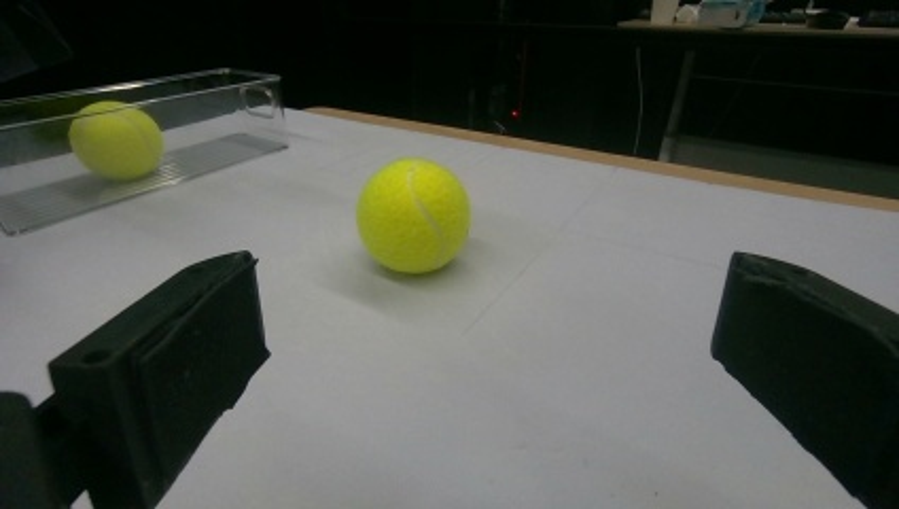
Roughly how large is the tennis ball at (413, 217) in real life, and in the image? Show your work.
True size ≈ 6.3 cm
Edges: (413, 158), (413, 272)
Apparent size = 272 − 158 = 114 px
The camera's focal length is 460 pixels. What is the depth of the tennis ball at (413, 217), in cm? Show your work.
Depth = focal length × true size / apparent size = 460 × 6.3 / 114 = 25.4 cm
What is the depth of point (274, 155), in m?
0.470
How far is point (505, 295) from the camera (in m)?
0.259
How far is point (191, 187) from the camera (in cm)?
39.8
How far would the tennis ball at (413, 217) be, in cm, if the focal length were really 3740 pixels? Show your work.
Depth = focal length × true size / apparent size = 3740 × 6.3 / 114 = 206.7 cm
